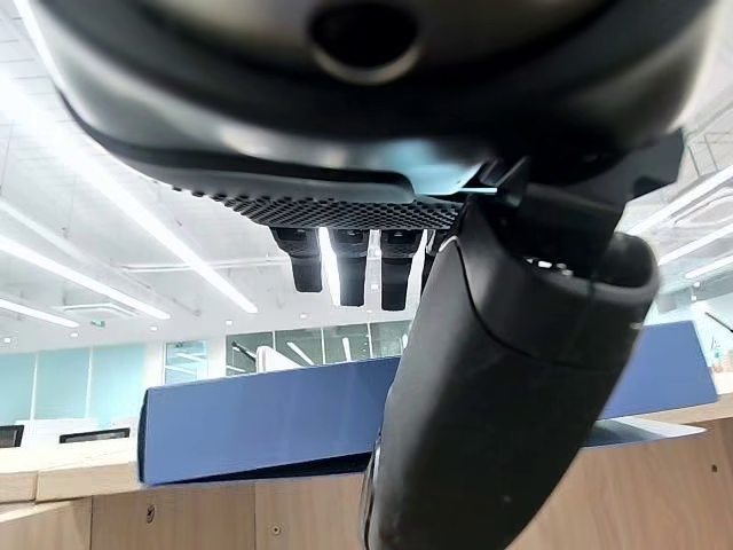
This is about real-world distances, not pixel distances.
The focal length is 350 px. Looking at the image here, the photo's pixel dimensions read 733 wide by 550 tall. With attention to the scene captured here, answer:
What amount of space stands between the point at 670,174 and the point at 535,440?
0.048 meters

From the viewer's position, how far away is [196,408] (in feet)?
0.419

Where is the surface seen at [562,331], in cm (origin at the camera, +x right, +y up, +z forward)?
(2.7, -0.6, 5.2)

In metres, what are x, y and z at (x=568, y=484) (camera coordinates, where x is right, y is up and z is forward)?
(0.254, -0.265, 0.474)

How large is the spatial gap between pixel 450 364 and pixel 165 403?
118 mm

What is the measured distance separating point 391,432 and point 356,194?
0.053m

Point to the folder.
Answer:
[265, 418]

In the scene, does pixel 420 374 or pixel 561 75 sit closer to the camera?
pixel 561 75

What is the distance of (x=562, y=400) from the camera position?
0.057m

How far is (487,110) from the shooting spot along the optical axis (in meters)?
0.046

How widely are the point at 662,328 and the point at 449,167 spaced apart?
0.140 meters

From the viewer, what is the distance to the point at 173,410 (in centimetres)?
12.8

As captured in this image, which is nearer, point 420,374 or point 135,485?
point 420,374

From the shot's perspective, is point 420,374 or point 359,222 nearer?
point 420,374

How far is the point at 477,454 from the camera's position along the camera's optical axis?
0.066 m

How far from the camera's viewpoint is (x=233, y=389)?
0.420 ft

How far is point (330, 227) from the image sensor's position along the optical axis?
11.4cm

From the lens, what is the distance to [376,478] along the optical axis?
0.086 metres
